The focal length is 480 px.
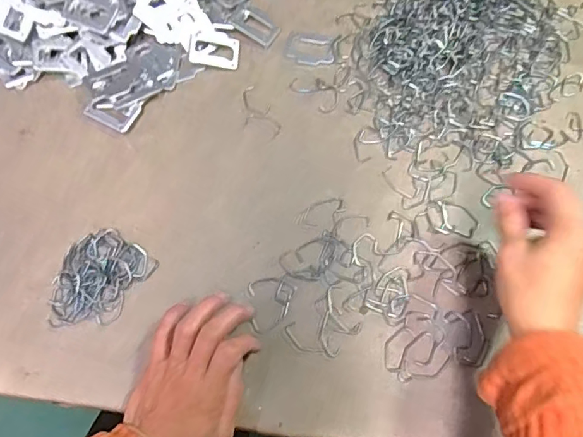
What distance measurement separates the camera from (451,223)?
1.454 ft

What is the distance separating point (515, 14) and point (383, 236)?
297 millimetres

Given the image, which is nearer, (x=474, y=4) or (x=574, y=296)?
(x=574, y=296)

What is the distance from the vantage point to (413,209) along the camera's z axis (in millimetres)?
449

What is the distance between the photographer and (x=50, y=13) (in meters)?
0.494

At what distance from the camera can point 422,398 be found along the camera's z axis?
0.395 metres

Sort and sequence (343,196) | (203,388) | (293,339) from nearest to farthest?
1. (203,388)
2. (293,339)
3. (343,196)

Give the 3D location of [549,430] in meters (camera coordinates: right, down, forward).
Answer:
(0.148, 0.121, 0.276)

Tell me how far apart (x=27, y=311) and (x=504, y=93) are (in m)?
0.499

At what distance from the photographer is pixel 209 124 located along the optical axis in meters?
0.479

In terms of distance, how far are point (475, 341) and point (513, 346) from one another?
0.104 meters

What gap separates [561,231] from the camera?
31.8 cm

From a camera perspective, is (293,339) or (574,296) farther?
(293,339)

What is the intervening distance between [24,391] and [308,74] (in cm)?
39.0

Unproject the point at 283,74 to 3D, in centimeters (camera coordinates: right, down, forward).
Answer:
(-0.9, -15.0, 50.1)

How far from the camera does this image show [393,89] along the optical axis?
0.490 m

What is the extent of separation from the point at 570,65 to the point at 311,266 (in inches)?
13.74

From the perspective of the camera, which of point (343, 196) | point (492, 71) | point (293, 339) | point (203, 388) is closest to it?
point (203, 388)

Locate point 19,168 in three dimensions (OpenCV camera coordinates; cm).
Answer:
(-26.2, -4.8, 46.4)

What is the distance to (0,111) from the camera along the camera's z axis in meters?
0.488

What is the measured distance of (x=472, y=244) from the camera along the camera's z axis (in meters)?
0.435

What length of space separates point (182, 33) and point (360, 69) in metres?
0.188

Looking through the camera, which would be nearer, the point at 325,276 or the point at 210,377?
the point at 210,377
